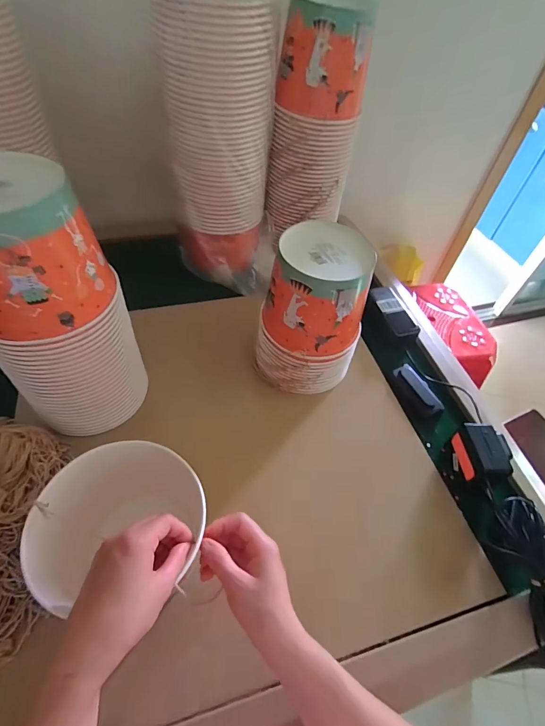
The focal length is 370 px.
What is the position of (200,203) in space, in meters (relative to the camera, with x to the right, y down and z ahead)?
(-0.118, -0.264, 0.607)

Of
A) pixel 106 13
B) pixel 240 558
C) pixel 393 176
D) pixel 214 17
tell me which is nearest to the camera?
pixel 240 558

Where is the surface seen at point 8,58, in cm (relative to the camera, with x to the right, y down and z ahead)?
(-32.6, -37.7, 45.4)

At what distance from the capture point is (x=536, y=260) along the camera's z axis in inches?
69.26

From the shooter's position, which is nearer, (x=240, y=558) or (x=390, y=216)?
(x=240, y=558)

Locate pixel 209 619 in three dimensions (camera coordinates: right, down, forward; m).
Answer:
(-0.074, 0.302, 0.432)

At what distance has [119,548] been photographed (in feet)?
0.946

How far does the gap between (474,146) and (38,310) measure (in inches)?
51.20

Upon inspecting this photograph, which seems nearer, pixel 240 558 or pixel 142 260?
pixel 240 558

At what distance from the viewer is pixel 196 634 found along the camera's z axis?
0.422 metres

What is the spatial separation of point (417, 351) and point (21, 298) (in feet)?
2.032

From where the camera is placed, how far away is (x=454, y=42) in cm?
104.9

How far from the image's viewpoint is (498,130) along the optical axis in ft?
3.488

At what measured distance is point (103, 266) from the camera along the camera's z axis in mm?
422

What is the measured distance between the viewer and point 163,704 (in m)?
0.382

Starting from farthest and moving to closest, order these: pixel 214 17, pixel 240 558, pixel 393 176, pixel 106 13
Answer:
pixel 393 176
pixel 106 13
pixel 214 17
pixel 240 558

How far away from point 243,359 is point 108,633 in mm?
666

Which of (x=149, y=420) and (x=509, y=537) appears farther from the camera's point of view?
(x=149, y=420)

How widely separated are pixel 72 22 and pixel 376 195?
42.61 inches

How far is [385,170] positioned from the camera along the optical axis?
1.341m

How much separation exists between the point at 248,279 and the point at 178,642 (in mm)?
607

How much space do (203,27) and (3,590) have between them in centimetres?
69.8

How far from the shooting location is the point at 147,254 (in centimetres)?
78.0
